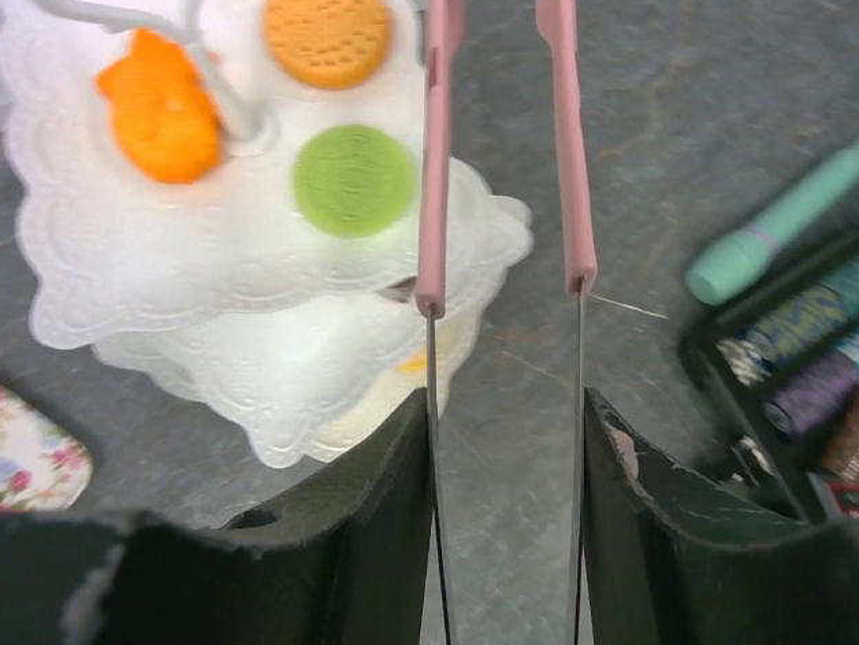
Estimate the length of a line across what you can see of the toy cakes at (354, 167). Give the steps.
Real size ≈ 4.3 cm
Edges: (354, 125), (354, 237)
Size in the image = 237 − 125 = 112 px
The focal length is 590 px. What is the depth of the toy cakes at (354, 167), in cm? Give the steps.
Depth = focal length × real size / size in the image = 590 × 4.3 / 112 = 22.7 cm
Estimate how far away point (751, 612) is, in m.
0.05
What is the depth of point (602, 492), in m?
0.10
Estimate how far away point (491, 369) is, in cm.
47.8
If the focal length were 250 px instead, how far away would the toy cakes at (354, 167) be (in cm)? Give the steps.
Depth = focal length × real size / size in the image = 250 × 4.3 / 112 = 9.6 cm
